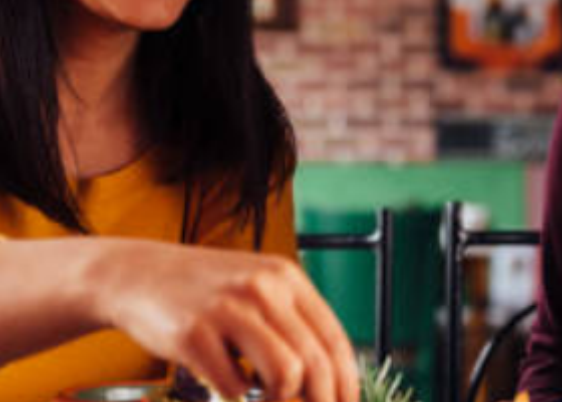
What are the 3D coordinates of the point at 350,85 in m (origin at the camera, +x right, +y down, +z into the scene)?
(0.26, -0.43, 5.16)

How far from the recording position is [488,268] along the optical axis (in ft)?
12.6

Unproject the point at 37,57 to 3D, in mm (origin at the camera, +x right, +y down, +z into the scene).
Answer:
(-224, -133, 1295)

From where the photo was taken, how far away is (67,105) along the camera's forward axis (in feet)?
4.53

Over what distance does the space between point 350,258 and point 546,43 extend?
6.13 ft

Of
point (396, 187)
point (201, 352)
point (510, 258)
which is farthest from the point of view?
point (396, 187)

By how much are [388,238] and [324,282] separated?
2070 millimetres

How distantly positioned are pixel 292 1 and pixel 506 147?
3.19 ft

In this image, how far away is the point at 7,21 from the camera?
128cm

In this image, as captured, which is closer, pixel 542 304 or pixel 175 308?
pixel 175 308

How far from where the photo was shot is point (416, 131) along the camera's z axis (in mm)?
5126

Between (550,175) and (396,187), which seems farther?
(396,187)

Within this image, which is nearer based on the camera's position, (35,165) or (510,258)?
(35,165)

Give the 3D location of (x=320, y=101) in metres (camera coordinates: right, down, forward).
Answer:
(0.15, -0.37, 5.16)

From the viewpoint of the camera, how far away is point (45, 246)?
2.58 ft

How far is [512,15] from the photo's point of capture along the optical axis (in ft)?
16.5

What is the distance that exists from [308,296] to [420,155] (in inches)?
174

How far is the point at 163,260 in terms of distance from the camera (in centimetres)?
74

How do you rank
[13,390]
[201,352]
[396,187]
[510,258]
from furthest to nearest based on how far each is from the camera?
[396,187] > [510,258] > [13,390] > [201,352]

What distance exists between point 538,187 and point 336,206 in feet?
2.38

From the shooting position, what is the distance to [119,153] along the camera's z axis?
1396 millimetres

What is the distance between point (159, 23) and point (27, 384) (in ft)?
1.12

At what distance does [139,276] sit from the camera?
0.74m
